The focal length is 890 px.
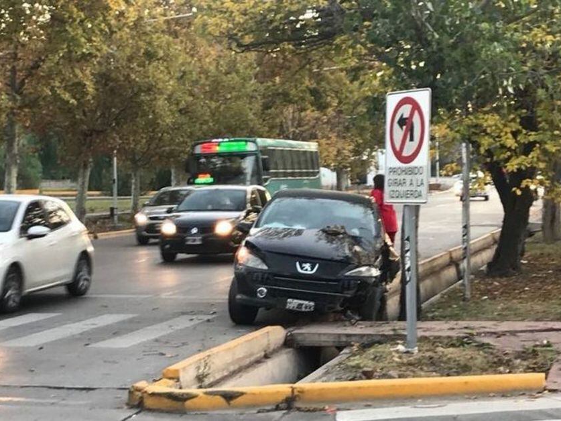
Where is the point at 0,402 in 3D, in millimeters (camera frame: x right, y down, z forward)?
(-2341, 1605, 7488)

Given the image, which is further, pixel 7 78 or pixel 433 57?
pixel 7 78

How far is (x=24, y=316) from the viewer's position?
40.3 ft

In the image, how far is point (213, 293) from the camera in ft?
48.8

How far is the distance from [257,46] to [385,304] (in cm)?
587

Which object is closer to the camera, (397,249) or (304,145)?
(397,249)

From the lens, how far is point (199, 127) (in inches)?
1506

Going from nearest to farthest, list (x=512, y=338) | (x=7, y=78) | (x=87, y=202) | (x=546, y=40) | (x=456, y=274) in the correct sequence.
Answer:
(x=512, y=338) → (x=546, y=40) → (x=456, y=274) → (x=7, y=78) → (x=87, y=202)

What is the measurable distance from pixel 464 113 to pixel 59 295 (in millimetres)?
7341

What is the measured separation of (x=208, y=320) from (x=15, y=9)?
50.9 feet

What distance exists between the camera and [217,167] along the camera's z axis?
28627 mm

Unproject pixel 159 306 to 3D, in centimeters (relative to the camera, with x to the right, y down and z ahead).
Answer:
(-180, 144, 1338)

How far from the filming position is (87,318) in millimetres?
12178

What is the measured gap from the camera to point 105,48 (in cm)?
2672

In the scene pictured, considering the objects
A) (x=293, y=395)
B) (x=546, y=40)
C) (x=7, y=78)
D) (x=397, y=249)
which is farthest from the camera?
(x=7, y=78)

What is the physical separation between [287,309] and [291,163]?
873 inches

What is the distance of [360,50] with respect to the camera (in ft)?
47.1

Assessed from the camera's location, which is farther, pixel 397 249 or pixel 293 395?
pixel 397 249

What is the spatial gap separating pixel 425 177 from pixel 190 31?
1321 inches

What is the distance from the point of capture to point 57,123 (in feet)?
105

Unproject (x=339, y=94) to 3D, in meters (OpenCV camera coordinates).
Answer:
(2.11, -4.15, 31.91)

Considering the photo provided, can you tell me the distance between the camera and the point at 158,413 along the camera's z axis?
23.2ft

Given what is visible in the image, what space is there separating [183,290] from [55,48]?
1205cm
